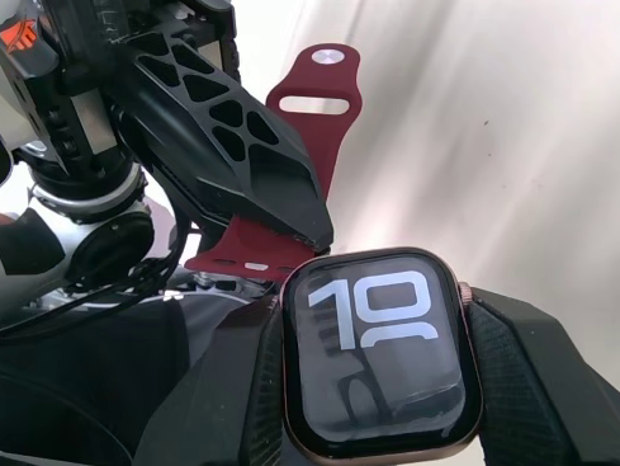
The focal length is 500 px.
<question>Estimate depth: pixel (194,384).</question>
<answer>about 6.9 centimetres</answer>
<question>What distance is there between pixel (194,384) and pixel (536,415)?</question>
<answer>about 4.6 centimetres</answer>
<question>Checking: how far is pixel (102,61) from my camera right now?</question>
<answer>about 11.4 centimetres</answer>
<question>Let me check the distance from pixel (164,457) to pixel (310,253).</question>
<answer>about 5.8 centimetres</answer>
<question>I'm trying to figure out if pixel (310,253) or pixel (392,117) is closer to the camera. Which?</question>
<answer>pixel (310,253)</answer>
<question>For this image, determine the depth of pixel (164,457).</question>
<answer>about 5.9 centimetres</answer>
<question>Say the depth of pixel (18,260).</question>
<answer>about 28.2 centimetres</answer>
